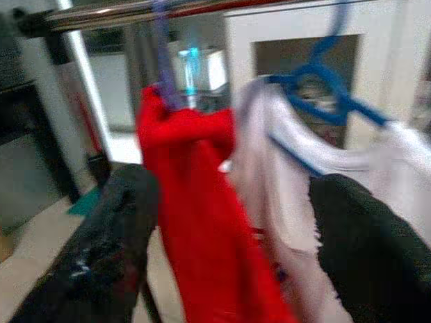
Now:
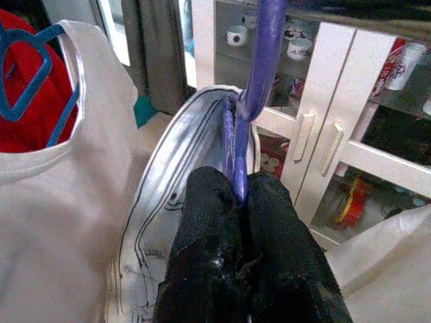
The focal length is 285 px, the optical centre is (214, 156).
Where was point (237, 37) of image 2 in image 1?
hidden
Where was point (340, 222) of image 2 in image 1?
hidden
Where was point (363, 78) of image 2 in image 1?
[393, 107]
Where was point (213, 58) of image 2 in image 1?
hidden
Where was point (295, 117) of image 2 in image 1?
hidden
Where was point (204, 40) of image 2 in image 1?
hidden
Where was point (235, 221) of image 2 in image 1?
on the gripper
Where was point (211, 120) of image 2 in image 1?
out of view
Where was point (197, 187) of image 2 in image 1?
on the gripper
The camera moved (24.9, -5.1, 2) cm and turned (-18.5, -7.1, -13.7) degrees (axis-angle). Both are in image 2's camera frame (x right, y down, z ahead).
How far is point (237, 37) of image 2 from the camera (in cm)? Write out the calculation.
In image 1: hidden, so can't triangulate
Estimated depth ≈ 70.5 cm
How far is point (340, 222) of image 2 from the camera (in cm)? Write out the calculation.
In image 1: hidden, so can't triangulate
Estimated depth ≈ 87.9 cm
